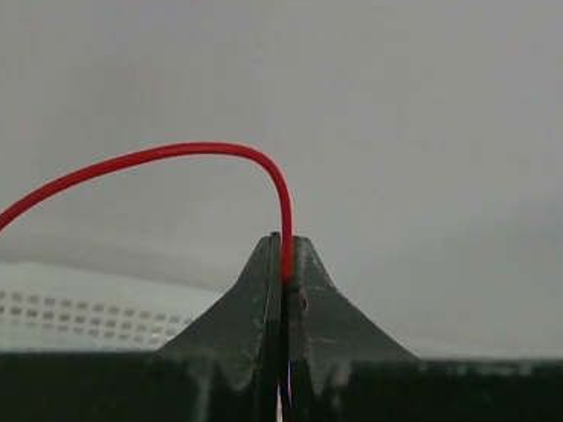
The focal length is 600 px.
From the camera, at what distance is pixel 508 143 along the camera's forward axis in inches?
13.26

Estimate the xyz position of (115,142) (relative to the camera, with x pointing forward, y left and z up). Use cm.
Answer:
(34.1, 9.5, 4.0)

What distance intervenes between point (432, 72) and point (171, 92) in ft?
0.439

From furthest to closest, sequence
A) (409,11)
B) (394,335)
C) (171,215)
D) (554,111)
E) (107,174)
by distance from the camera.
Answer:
(394,335), (171,215), (107,174), (554,111), (409,11)

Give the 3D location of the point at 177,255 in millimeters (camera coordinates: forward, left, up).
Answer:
(437, 75, -32)

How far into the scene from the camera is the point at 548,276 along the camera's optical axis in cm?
45.5

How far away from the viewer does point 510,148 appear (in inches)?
13.36

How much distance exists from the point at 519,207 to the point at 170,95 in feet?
0.768

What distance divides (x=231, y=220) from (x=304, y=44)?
0.499 ft

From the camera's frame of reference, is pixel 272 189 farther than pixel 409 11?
Yes

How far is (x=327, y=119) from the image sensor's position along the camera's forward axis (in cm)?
32.3

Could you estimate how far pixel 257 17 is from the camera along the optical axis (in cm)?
27.0

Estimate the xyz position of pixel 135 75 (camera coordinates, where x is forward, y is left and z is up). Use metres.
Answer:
(0.300, 0.074, 0.069)

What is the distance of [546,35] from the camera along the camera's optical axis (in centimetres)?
27.5

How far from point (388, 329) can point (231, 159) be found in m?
0.261

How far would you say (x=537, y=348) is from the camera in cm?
56.6

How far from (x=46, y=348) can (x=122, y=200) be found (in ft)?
0.432

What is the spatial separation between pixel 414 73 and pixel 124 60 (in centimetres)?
14.5

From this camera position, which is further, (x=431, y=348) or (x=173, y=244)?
(x=431, y=348)

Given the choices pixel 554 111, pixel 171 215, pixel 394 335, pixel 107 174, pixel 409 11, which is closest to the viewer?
pixel 409 11

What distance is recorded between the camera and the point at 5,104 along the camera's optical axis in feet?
1.043

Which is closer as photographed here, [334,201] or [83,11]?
[83,11]

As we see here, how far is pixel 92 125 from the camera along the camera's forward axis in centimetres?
33.0
